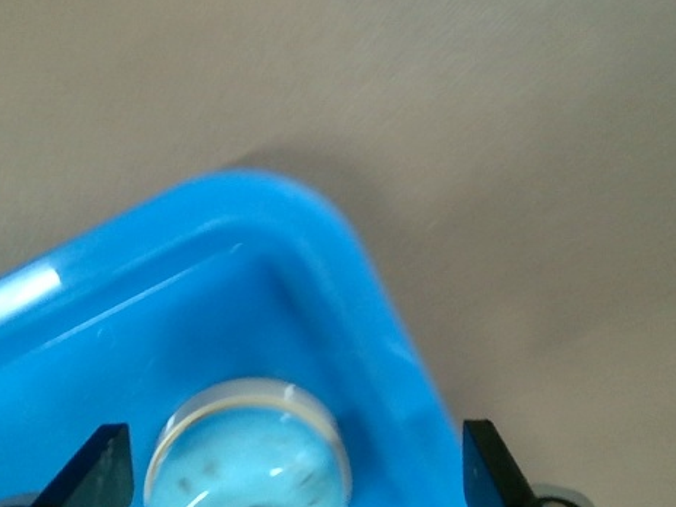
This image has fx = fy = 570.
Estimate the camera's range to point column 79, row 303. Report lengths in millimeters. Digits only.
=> 171
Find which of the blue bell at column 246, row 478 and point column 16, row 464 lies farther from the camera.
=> point column 16, row 464
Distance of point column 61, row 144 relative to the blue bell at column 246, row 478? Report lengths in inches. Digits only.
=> 4.5
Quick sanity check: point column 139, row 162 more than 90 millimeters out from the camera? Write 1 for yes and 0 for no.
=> 1
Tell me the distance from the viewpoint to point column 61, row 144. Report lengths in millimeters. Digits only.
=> 171
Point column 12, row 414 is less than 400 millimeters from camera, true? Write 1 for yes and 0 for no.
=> 1
